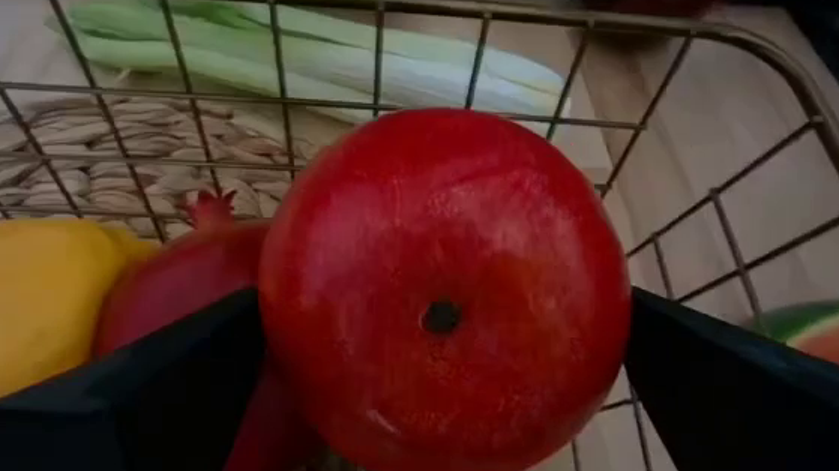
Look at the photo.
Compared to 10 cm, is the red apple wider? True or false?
false
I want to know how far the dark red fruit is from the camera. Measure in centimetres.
13.0 cm
